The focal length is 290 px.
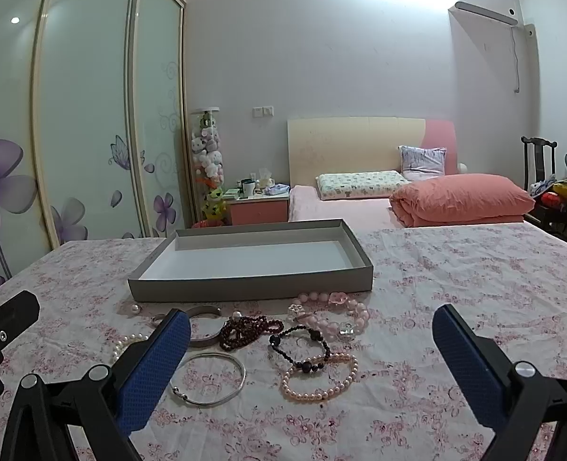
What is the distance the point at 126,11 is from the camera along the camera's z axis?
1.214 m

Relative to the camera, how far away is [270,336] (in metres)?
0.285

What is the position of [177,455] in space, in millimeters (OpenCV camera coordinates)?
(-82, 162, 155)

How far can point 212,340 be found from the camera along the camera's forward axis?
0.931 feet

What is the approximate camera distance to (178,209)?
223.7cm

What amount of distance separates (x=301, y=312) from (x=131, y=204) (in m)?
1.590

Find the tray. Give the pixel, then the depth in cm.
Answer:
[251, 288], 35.0 cm

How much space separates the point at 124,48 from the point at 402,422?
198.6 centimetres

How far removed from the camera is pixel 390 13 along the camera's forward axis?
75.50 inches

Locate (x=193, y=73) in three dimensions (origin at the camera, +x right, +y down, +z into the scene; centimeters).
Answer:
(-80.6, -134.2, 218.0)

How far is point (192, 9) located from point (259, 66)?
0.907m

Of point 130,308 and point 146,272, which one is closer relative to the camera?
point 130,308

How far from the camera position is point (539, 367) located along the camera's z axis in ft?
0.556

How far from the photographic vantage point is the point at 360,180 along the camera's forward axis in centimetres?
205.5

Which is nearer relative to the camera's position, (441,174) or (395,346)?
(395,346)

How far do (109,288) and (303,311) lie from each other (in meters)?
0.311

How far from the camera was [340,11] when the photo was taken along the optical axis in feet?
6.406

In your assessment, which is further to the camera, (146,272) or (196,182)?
(196,182)

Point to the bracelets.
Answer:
(318,377)
